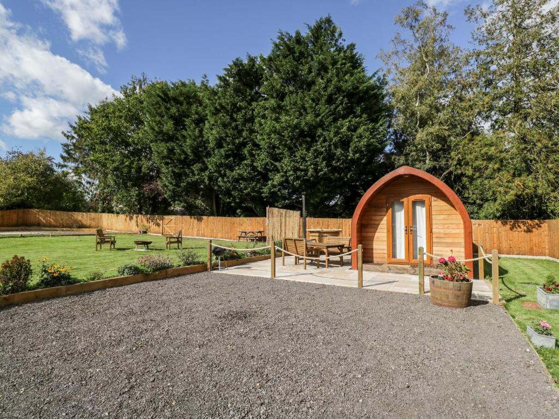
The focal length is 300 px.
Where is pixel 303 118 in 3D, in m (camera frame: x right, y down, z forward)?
(1.61, -6.21, 20.23)

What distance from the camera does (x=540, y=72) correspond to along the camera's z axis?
17375 millimetres

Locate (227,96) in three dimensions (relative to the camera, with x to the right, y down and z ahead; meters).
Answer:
(-4.30, -9.40, 24.83)

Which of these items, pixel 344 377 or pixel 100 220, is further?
pixel 100 220

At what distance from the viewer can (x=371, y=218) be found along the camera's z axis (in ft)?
35.2

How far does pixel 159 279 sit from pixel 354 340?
6426 millimetres

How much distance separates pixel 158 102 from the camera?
28.8 meters

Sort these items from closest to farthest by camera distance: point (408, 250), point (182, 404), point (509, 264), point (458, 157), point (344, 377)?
1. point (182, 404)
2. point (344, 377)
3. point (408, 250)
4. point (509, 264)
5. point (458, 157)

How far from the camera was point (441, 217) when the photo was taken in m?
9.59

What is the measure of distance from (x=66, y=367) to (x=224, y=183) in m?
21.3

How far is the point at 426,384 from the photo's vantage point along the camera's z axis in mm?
3102

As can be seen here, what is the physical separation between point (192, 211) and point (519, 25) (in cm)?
3029

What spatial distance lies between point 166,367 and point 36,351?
1919 millimetres

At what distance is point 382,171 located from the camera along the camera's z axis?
72.3ft

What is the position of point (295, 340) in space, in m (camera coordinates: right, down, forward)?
(0.23, 1.86, 4.22)

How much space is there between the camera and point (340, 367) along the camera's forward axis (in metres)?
3.43

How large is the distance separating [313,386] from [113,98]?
4386 centimetres

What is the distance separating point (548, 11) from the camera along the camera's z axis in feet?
56.6

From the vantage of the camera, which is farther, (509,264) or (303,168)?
(303,168)

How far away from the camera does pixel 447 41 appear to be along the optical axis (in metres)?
24.4

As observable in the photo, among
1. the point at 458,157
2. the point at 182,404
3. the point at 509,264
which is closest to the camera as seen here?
the point at 182,404

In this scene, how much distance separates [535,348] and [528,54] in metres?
21.5
